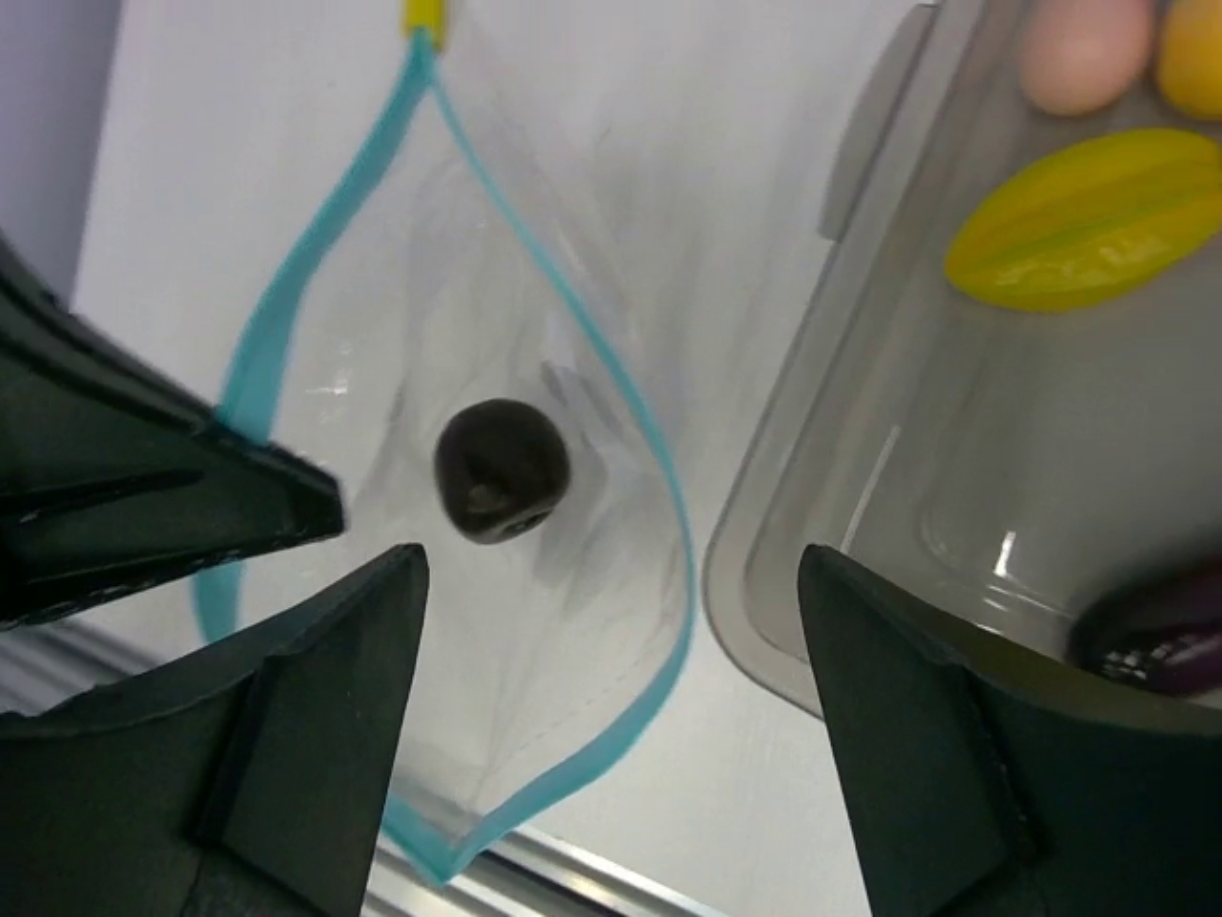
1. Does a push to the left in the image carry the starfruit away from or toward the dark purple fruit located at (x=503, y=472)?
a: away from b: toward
b: toward
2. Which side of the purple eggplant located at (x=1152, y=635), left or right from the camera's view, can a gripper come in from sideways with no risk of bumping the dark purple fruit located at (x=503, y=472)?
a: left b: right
b: right
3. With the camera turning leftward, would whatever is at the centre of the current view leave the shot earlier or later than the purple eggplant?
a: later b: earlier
a: later
